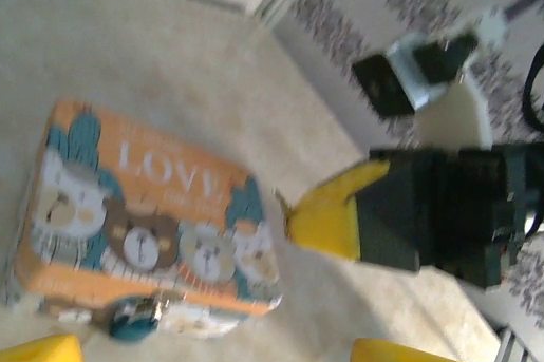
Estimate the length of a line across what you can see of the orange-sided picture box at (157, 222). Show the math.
Real span ≈ 13.8 cm
Opposite edges: (133, 321), (178, 140)
Span in the image = √((178 − 133)² + (321 − 140)²) = 187 px
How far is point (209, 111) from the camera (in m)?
0.52
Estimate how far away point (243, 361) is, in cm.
33.5
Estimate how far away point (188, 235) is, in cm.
27.5
